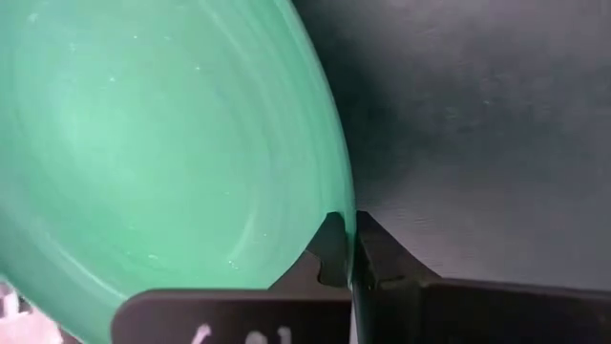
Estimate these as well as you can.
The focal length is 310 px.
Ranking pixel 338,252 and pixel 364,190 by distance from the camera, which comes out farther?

Pixel 364,190 is farther.

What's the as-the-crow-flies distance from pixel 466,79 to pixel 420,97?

About 0.8 inches.

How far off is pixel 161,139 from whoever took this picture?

That's 6.5 inches.

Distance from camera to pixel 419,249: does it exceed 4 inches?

Yep.

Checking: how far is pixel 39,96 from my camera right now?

I'd estimate 6.8 inches.

